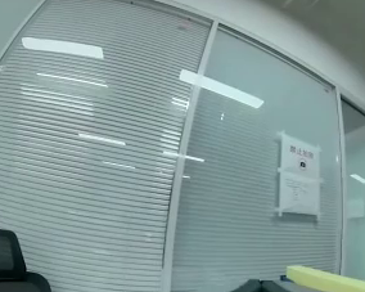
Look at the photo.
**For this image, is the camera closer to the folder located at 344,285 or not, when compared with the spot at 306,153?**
Yes.

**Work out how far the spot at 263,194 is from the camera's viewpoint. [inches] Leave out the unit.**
35.7

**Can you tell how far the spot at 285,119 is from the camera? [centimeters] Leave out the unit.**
109.6

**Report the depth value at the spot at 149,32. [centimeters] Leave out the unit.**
112.9

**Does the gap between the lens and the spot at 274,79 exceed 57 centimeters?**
Yes.

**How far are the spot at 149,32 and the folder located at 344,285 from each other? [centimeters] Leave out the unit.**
135.7

